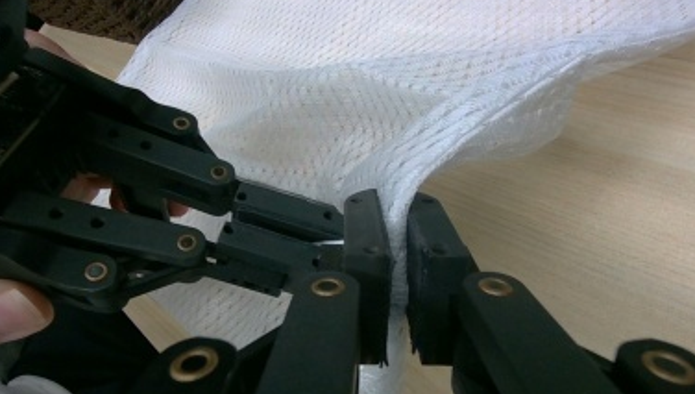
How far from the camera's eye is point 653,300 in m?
0.138

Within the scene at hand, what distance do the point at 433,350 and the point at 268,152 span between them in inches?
6.86

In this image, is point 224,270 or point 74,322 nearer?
point 224,270

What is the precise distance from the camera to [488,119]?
111mm

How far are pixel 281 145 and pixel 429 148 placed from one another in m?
0.133

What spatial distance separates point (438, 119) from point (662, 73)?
0.393 ft

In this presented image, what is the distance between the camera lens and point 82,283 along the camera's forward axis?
0.332 ft

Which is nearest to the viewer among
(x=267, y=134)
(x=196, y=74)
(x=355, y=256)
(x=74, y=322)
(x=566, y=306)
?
(x=355, y=256)

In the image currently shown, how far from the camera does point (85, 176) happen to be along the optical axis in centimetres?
13.8

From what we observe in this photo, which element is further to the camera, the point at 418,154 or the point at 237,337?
the point at 237,337

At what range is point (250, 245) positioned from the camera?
0.119 m

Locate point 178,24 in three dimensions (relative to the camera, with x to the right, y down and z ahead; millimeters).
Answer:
(-147, -150, 351)

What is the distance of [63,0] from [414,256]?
42.7 centimetres

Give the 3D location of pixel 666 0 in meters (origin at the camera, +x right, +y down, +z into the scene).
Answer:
(0.141, -0.087, 0.174)

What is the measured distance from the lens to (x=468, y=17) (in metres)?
0.219

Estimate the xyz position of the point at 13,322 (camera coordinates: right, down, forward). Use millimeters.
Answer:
(-87, 33, 106)

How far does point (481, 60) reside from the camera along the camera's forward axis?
190 millimetres

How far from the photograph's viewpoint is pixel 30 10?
456 mm

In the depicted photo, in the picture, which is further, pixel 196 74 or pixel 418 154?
pixel 196 74

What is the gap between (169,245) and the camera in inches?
4.28

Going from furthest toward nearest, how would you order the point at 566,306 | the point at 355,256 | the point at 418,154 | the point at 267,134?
the point at 267,134
the point at 566,306
the point at 418,154
the point at 355,256

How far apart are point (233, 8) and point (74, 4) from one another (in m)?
0.147

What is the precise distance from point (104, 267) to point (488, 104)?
113 mm
